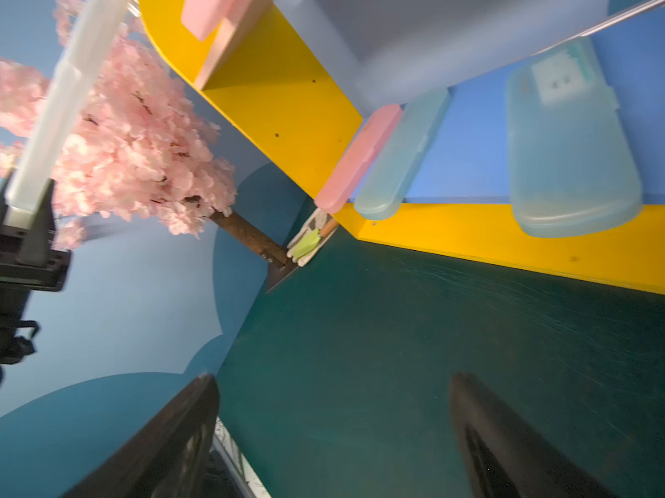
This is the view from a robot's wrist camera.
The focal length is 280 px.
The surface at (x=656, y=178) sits 190 millimeters from the camera.
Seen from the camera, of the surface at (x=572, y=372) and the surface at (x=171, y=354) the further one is the surface at (x=171, y=354).
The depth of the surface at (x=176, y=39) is 384 millimeters.
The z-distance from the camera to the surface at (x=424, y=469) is 329 millimeters.
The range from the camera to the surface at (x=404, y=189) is 361 millimeters.
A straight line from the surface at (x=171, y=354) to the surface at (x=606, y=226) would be 845 millimeters long.
